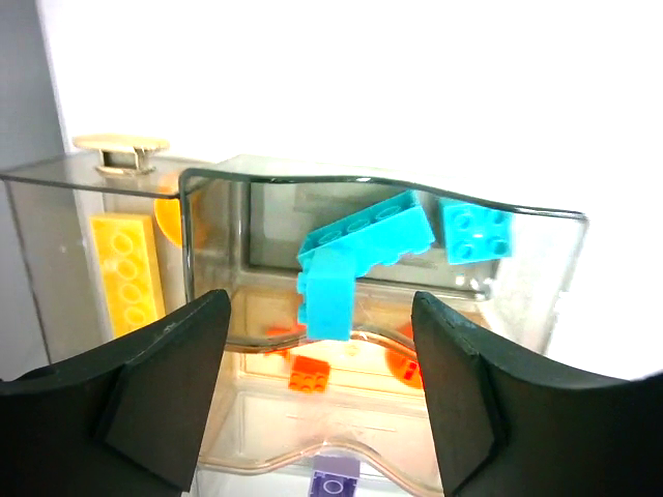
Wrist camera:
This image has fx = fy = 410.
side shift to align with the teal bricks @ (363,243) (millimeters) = 20 to the right
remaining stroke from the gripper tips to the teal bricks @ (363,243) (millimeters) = 44
